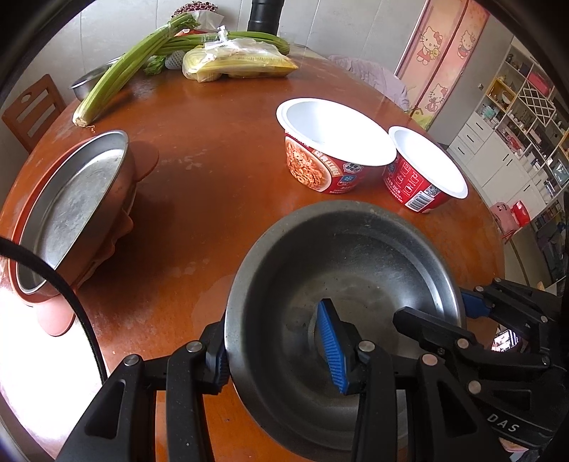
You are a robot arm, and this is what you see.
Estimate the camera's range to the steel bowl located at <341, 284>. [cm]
Looks like 14.1 centimetres.
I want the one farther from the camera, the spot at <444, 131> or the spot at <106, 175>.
The spot at <444, 131> is the farther one.
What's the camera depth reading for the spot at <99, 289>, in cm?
I'd say 11.4 centimetres.
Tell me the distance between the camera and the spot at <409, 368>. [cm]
6.4 centimetres, roughly.
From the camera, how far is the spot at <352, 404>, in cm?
Maybe 9.8 centimetres.
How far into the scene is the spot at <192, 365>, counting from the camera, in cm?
Maybe 6.6 centimetres.
